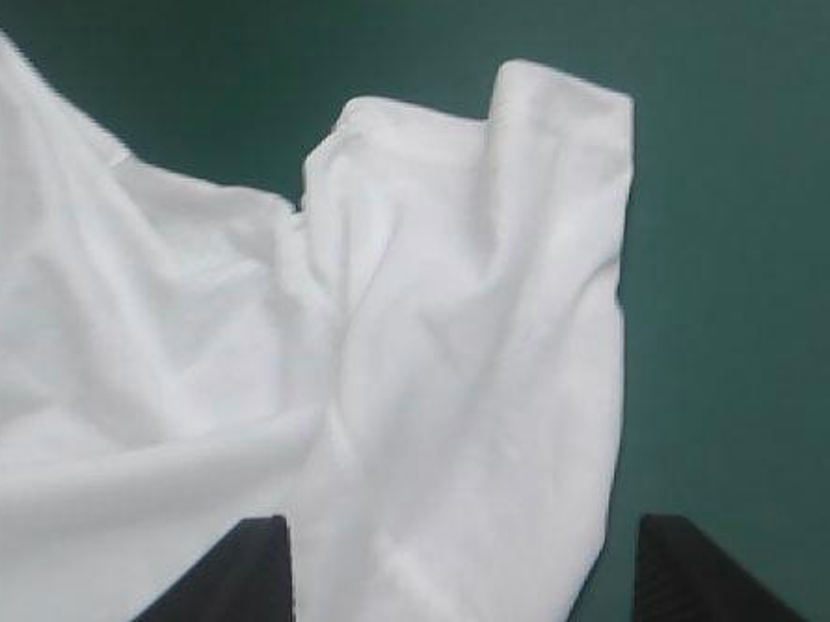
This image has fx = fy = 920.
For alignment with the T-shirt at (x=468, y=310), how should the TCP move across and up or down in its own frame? Right 1 centimetre, down 3 centimetres.
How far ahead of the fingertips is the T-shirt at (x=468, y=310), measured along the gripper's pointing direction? 19 centimetres.
